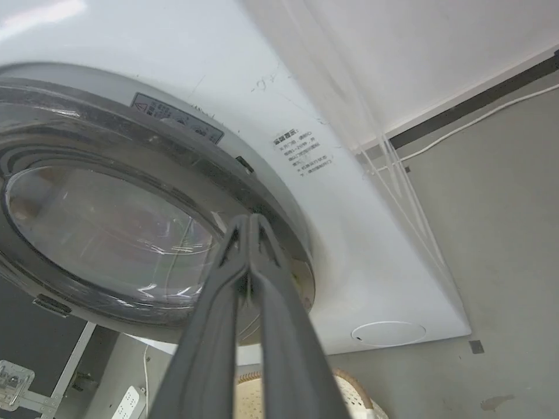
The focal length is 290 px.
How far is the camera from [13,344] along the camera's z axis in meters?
0.856

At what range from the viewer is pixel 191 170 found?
0.642ft

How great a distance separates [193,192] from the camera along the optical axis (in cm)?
21.3

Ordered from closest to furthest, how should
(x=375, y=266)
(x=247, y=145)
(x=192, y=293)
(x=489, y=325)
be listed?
(x=247, y=145) < (x=375, y=266) < (x=192, y=293) < (x=489, y=325)

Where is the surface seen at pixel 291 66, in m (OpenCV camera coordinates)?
(0.008, -0.097, 0.194)

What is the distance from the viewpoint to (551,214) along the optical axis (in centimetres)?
54.7

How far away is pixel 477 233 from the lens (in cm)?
60.3

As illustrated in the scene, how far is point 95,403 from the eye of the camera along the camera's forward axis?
101.1 centimetres

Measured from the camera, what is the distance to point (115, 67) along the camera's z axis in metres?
0.192

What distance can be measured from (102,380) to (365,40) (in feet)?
4.857

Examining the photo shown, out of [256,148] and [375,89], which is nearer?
[256,148]

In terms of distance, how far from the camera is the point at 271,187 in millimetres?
258

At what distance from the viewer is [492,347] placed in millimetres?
483

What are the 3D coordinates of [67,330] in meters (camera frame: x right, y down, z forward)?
(-0.820, 0.473, 1.004)

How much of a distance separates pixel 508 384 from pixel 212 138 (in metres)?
0.545

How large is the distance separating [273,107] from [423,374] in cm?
52.5

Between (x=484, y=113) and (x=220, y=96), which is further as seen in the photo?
(x=484, y=113)

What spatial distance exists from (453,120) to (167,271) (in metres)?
0.791

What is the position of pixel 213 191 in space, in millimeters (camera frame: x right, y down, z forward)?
(-49, -13, 207)

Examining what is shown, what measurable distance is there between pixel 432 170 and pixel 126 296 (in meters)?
0.749

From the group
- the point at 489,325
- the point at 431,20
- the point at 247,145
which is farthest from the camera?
the point at 431,20

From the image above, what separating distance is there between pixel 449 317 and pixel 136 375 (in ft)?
3.376

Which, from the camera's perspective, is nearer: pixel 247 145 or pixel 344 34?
pixel 247 145
